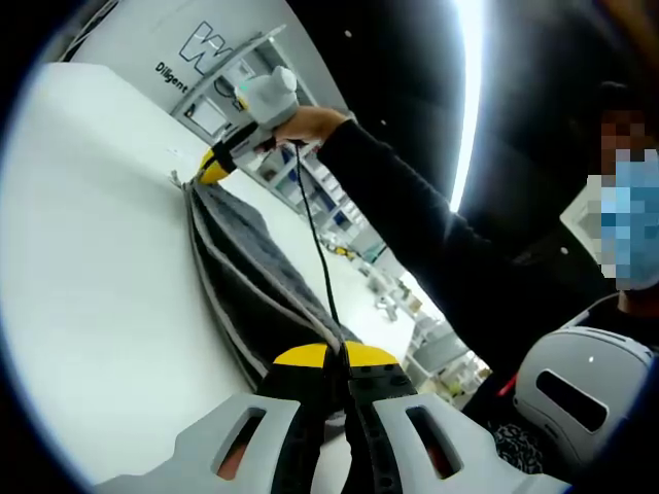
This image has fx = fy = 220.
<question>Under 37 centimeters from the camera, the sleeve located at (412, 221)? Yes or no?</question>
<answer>yes</answer>
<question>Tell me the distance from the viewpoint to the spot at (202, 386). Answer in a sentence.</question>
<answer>Along the camera's viewing axis, the spot at (202, 386) is 8.7 centimeters out.</answer>
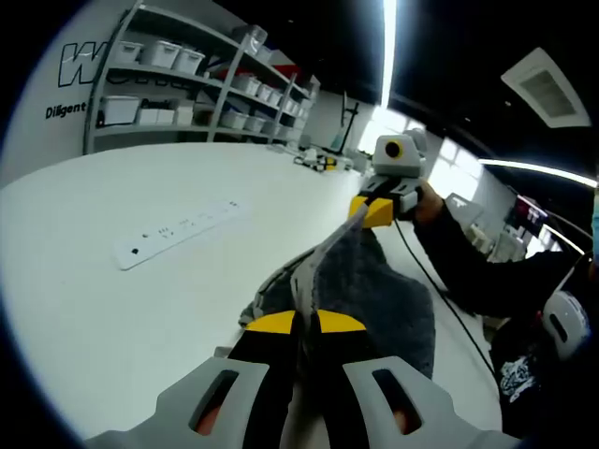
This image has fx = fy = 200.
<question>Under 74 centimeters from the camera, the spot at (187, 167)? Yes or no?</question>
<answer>yes</answer>
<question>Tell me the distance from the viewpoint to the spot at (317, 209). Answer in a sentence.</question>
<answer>Along the camera's viewing axis, the spot at (317, 209) is 53.0 centimeters out.</answer>
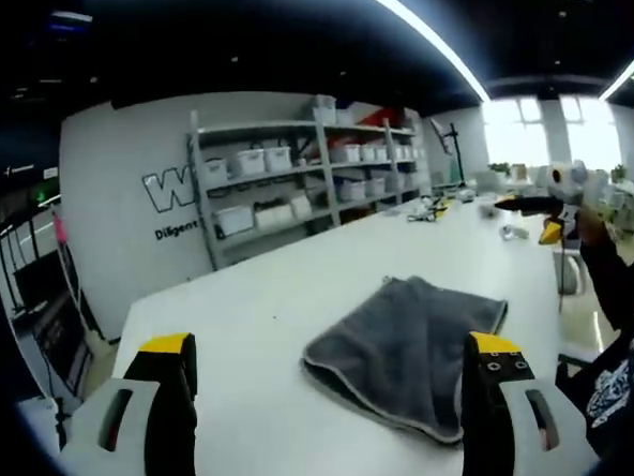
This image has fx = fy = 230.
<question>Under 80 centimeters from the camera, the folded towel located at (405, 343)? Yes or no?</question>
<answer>yes</answer>
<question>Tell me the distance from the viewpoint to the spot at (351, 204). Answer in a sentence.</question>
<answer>Along the camera's viewing axis, the spot at (351, 204) is 308.9 centimeters out.</answer>
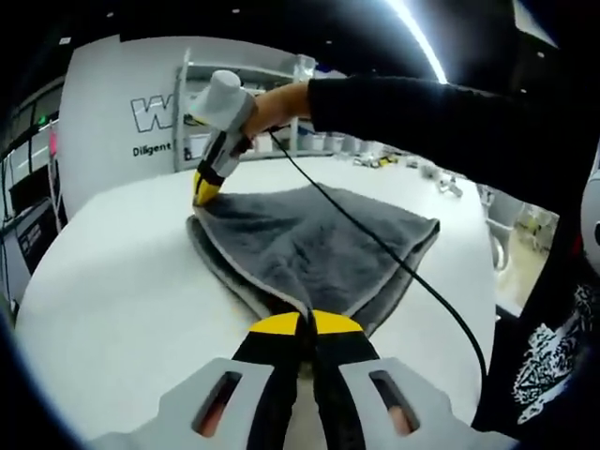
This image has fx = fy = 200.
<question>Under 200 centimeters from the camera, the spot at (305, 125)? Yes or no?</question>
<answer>no</answer>
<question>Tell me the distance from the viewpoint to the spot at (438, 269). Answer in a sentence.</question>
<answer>Along the camera's viewing axis, the spot at (438, 269) is 21.3 centimeters out.</answer>
